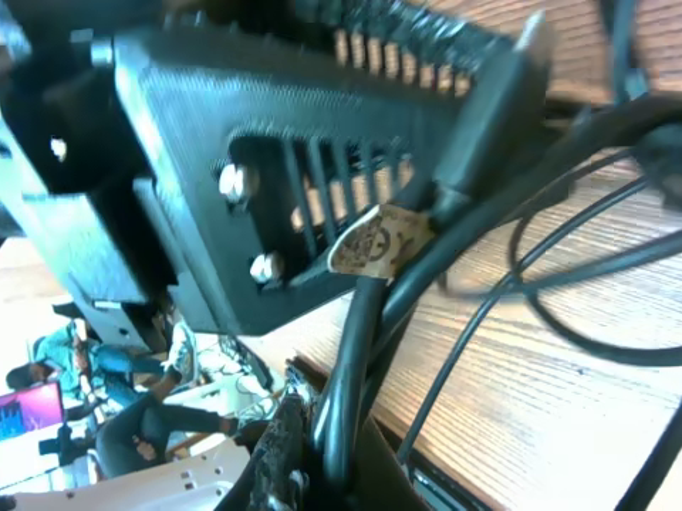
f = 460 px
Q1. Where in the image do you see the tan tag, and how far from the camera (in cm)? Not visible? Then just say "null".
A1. (375, 243), 8.1 cm

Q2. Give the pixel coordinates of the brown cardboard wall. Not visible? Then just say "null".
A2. null

